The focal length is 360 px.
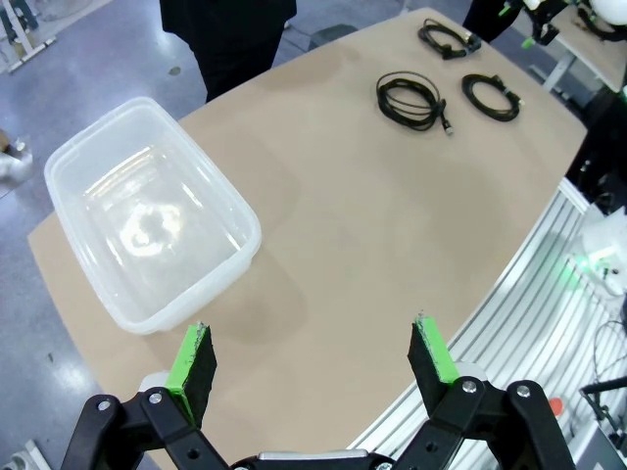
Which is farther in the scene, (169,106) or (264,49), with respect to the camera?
(169,106)

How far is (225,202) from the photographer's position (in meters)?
0.450

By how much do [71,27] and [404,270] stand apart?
129.57 inches

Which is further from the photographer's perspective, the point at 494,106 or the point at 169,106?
the point at 169,106

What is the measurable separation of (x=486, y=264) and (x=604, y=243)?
17.90 inches

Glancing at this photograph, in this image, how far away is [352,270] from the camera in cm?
52.2

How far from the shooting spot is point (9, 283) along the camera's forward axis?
129.3 cm

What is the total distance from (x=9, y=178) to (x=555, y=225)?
2.552 meters

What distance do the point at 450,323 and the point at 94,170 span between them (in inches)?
24.40

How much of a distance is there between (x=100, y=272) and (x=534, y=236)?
88.2 cm

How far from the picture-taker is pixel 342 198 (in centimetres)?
57.1

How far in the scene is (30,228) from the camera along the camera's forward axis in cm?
142.4

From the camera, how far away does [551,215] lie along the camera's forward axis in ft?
2.562

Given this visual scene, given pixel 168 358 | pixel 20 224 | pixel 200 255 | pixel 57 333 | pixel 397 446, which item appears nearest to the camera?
pixel 168 358

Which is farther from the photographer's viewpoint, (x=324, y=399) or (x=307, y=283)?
(x=307, y=283)

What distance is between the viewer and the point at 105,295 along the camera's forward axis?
0.354 meters

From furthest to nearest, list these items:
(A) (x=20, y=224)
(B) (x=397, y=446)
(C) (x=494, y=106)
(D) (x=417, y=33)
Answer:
(A) (x=20, y=224) → (D) (x=417, y=33) → (C) (x=494, y=106) → (B) (x=397, y=446)

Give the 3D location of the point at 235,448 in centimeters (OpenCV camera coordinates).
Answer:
(-10.1, 27.4, 40.6)

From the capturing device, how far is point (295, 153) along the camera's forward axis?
0.600m

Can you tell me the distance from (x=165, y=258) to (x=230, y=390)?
21.2cm

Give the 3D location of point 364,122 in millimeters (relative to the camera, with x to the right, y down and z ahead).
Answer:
(99, -223, 643)

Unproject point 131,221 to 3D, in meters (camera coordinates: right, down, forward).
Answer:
(-0.285, -0.030, 0.513)

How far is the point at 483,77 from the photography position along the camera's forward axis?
0.735m
